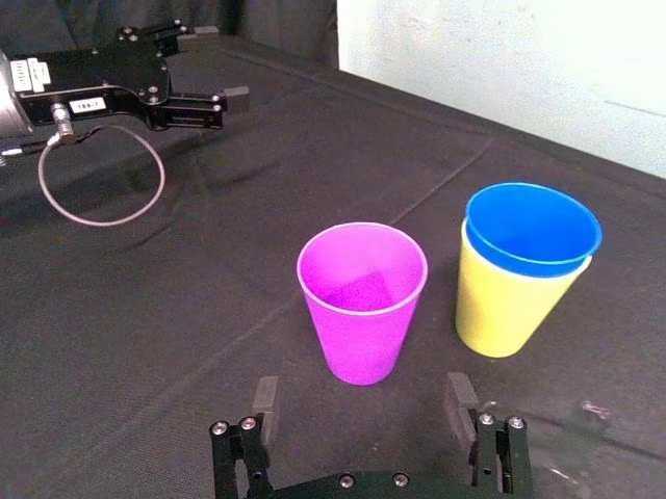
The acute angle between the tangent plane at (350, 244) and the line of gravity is 6 deg.
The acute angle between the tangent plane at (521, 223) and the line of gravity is 10 deg.
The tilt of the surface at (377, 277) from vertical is 3 deg.
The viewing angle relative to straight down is 47 deg.
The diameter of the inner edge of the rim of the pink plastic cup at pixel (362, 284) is 6.0 cm.
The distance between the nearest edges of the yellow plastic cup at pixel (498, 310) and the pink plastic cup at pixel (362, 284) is 2.2 cm.
